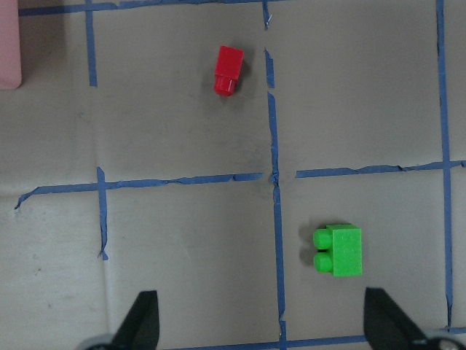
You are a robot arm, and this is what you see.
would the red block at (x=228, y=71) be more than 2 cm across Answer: yes
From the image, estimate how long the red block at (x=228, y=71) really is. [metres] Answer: 0.061 m
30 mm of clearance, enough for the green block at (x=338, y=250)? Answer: no
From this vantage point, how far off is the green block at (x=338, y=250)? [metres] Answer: 0.439 m
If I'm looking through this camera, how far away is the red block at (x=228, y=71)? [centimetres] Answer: 42.5 cm
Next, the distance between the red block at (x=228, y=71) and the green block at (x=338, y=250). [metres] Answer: 0.270 m
